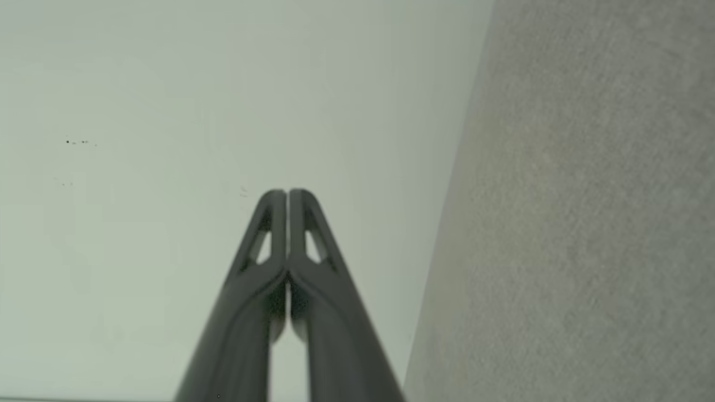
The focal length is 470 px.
Depth estimate for the surface at (195,92), please.

602 millimeters

Depth estimate for the surface at (714,161), please.

172 millimeters

Depth estimate for the surface at (501,107), please.

329 millimeters

